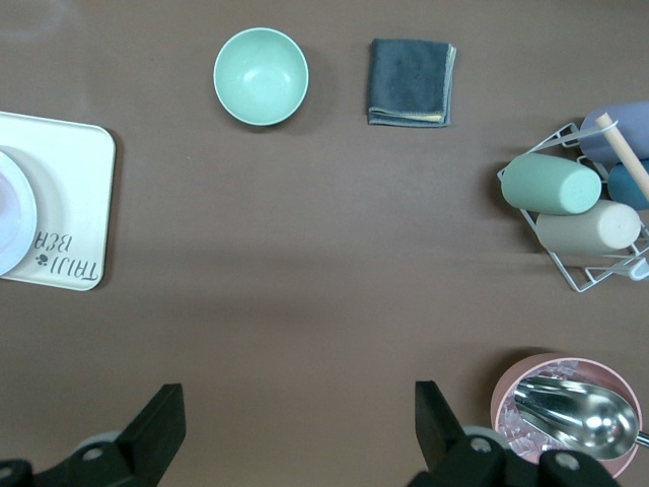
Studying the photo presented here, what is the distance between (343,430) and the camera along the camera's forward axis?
644mm

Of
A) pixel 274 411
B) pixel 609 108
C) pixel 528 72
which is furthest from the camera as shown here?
pixel 274 411

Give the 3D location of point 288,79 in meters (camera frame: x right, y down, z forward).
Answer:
(-0.058, -0.247, 0.584)

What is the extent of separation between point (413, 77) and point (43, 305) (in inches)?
27.51

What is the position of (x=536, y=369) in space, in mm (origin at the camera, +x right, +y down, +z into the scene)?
(313, 186, 581)

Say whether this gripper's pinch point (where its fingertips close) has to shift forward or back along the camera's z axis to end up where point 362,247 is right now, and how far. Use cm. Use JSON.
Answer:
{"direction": "forward", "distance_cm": 45.3}

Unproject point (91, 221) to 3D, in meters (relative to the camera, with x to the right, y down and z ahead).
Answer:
(-0.380, -0.038, 0.629)

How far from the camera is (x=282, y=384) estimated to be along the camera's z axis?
64.2 centimetres

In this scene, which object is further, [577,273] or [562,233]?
[577,273]

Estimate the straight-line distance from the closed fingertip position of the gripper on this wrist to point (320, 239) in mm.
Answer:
460

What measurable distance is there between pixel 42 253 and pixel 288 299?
412 mm

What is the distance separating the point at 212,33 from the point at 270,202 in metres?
0.273

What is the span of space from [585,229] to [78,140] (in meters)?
0.734

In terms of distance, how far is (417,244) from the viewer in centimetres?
61.3

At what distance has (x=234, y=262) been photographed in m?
0.628

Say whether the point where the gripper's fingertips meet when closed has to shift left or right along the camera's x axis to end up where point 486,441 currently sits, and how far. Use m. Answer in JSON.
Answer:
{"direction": "right", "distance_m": 0.053}

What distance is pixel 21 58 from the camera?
0.615m

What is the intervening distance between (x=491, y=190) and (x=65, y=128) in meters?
0.675

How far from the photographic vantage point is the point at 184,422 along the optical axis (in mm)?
149

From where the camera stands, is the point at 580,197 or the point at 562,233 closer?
the point at 580,197

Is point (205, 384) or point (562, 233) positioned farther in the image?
point (205, 384)

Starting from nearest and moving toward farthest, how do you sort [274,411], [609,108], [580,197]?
[580,197]
[609,108]
[274,411]

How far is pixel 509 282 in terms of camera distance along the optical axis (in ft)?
2.009

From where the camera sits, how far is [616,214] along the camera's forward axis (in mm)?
445

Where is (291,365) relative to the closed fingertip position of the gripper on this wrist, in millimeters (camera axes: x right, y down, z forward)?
(-47, 137, 475)

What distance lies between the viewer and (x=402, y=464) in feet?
2.116

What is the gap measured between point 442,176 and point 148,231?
47.3 cm
